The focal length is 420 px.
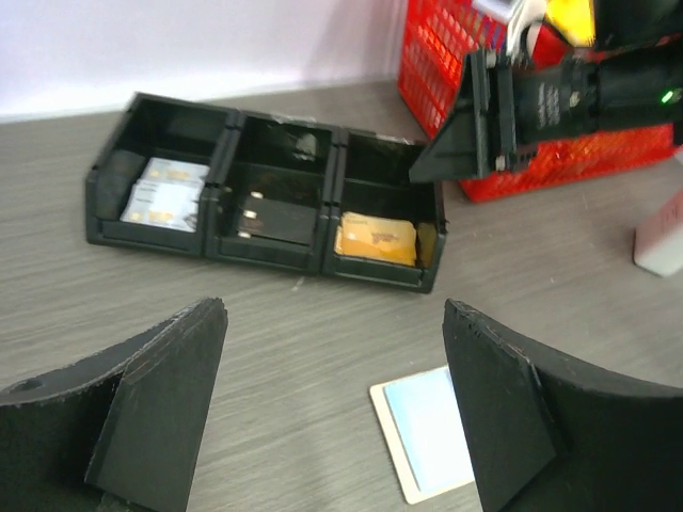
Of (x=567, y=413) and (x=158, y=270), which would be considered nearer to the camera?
(x=567, y=413)

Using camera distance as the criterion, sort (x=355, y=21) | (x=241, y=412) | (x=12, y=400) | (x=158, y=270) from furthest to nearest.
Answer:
(x=355, y=21), (x=158, y=270), (x=241, y=412), (x=12, y=400)

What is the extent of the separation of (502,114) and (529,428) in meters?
0.29

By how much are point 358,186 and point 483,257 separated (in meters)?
0.18

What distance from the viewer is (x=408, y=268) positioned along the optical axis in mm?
434

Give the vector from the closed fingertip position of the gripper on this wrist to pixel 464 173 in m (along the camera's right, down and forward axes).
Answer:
(0.109, -0.092, 0.211)

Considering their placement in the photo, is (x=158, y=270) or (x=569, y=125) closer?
(x=569, y=125)

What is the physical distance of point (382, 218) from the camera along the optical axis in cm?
52.2

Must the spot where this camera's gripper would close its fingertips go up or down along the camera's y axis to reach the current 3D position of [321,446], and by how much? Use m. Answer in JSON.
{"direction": "down", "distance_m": 0.149}

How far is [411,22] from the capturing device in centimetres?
56.8

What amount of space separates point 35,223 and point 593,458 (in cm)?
54.6

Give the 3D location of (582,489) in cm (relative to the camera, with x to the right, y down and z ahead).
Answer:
(4.0, 3.8, 6.9)

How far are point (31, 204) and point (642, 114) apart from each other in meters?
0.59

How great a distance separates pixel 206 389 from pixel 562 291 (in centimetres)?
48.5

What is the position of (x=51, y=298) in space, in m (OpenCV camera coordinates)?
(-0.288, 0.039, 0.411)

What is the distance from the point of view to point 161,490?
0.309 feet

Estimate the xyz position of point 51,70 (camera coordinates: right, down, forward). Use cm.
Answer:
(-37.3, -24.1, 53.1)

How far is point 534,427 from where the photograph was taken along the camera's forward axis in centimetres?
8.0

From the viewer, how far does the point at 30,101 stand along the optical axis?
549mm

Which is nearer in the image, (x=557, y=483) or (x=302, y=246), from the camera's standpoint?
(x=557, y=483)

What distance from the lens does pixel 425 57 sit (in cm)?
56.2

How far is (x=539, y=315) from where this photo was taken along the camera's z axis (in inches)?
18.86

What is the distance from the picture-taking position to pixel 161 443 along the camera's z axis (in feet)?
0.31

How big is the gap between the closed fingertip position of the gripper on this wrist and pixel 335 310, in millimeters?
299

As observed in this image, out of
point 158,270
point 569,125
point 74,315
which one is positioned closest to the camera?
point 569,125

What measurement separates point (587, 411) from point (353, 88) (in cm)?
67.2

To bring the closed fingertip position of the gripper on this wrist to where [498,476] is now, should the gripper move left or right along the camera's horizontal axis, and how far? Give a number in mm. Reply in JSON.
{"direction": "right", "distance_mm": 40}
